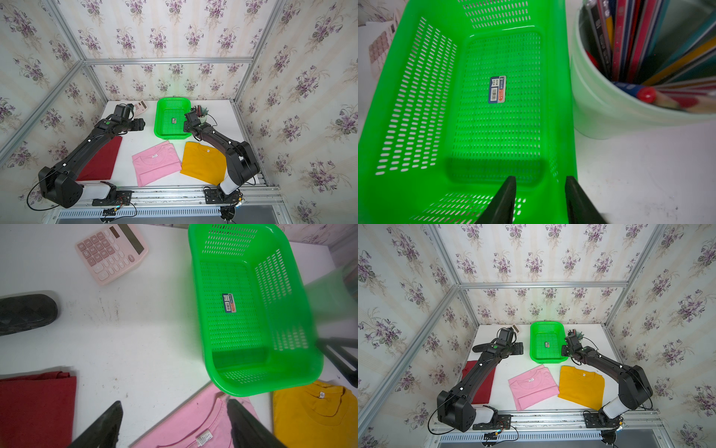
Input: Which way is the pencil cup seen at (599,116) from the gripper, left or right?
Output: right
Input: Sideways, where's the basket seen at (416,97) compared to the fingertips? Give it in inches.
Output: left: 7.7 in
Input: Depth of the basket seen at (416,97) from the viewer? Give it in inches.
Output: ~7.9 in
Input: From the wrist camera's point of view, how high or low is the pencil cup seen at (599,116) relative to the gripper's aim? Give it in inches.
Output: up: 1.4 in
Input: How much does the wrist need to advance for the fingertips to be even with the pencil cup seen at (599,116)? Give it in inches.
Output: ~1.3 in
